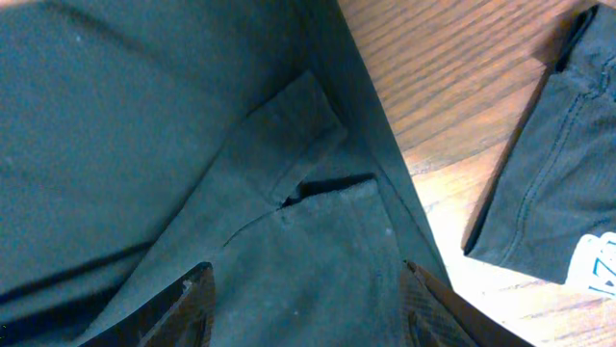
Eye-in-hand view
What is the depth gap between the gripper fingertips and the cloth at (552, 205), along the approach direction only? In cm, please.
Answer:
Approximately 5.8 cm
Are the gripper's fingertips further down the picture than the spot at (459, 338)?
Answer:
No
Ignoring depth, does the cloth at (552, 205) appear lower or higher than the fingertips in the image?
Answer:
Higher
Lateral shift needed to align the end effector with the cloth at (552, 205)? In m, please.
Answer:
0.119 m to the right
